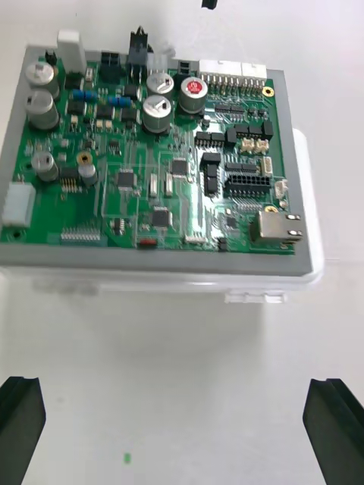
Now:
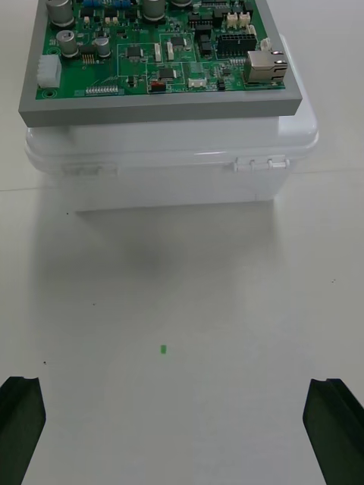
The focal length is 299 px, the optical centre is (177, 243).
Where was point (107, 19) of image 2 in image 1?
[99, 122]
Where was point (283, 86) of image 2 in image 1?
[293, 252]
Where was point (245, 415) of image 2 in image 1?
out of view
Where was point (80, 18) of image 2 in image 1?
[66, 115]
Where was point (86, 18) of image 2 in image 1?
[74, 117]
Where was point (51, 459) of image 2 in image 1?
out of view
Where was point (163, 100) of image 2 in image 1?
[152, 259]
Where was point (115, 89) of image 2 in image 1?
[97, 235]
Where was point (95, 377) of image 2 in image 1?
out of view
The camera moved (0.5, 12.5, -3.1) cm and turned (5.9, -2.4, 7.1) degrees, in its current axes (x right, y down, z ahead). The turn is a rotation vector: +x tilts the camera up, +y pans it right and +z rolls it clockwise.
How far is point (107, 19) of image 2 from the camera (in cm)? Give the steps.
In image 1: (99, 122)
Lens distortion: too large to triangulate
Estimated depth ≈ 23.1 cm
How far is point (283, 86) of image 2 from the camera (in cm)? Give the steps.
In image 1: (293, 252)
Lens distortion: small
Corrected for the turn = (293, 252) rotated by (-5.9, 2.4, -7.1) degrees = (311, 268)
Shift in y = 268 - 86 = 182 px
Pixels from centre = 268 - 243 = 25 px
Depth = (focal length · move down - pixels from centre · move ahead) / shift = (299 · 12.5 - 25 · (-3.1)) / 182 = (3737.5 - (-77.5)) / 182 = 3815 / 182 = 21.0 cm
